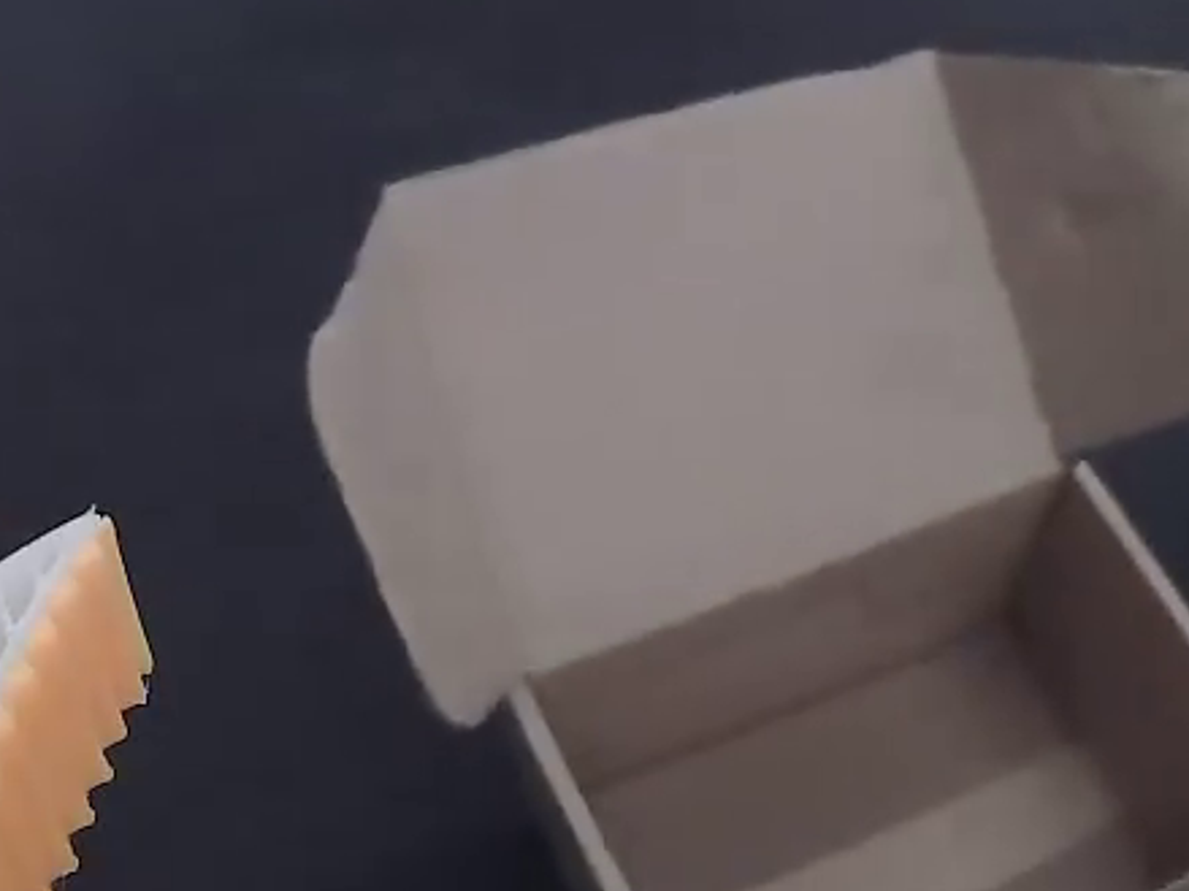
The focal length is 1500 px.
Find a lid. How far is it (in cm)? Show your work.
Position in the image: (656, 366)
Edges: (707, 102), (890, 534)
Size in pixels = √((890 - 707)² + (534 - 102)²) = 469 px
Physical size ≈ 12.4 cm
Depth = focal length × physical size / size in pixels = 1500 × 12.4 / 469 = 39.7 cm
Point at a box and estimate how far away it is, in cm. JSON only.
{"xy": [705, 402], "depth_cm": 38.1}
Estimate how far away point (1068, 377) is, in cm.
40.4
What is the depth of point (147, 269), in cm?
55.7
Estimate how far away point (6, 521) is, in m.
0.474
